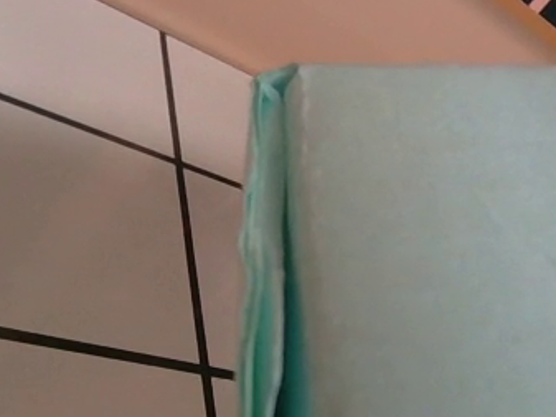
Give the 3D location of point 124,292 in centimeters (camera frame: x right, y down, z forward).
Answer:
(-5.2, 2.9, 21.8)

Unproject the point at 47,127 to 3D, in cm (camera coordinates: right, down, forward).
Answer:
(-8.7, -3.0, 24.6)

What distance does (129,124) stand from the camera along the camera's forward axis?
0.279 metres

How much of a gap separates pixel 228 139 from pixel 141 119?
49 millimetres

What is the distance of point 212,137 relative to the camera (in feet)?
1.027

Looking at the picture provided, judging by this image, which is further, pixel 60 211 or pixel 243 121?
pixel 243 121

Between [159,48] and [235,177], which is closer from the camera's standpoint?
[235,177]

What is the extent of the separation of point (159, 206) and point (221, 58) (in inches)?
6.33

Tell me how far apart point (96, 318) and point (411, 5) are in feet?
0.957

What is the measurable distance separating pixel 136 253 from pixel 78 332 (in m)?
0.044

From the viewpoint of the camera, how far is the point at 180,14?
1.220ft

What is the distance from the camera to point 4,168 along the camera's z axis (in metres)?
0.220

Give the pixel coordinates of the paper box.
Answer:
(523, 330)

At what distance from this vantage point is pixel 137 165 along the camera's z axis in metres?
0.265

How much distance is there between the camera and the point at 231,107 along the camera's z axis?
1.119 ft

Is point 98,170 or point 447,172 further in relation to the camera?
point 98,170

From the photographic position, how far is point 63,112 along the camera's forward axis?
0.257m

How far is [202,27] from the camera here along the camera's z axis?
381mm
